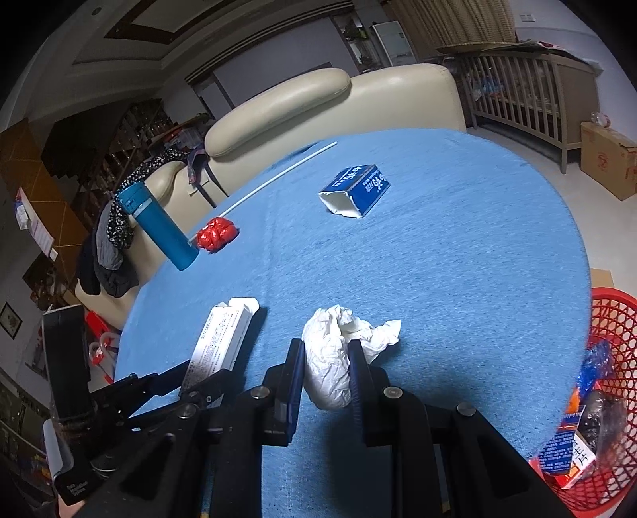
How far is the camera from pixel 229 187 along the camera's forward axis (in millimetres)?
789

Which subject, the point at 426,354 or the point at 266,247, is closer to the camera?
the point at 426,354

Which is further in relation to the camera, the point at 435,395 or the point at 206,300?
the point at 206,300

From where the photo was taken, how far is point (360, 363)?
0.10 metres

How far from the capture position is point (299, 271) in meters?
0.29

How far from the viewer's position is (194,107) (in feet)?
10.89

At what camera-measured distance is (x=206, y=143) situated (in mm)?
680

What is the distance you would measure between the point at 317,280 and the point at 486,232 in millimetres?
188

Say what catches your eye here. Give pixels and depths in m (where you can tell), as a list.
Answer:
- crumpled white tissue [335, 371]: 0.111 m
- red mesh basket [605, 383]

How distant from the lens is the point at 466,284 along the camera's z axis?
0.18m

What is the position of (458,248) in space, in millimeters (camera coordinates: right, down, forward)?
(132, -31, 210)

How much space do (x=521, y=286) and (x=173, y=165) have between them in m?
1.11

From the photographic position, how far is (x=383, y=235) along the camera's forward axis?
26.9cm

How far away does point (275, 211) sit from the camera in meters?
0.46

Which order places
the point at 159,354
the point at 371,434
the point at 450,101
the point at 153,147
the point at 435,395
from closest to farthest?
the point at 371,434
the point at 435,395
the point at 159,354
the point at 450,101
the point at 153,147

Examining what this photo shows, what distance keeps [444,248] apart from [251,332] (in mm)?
218

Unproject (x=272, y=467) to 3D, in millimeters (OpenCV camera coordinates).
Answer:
(-37, 141, 142)

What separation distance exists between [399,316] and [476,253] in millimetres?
97
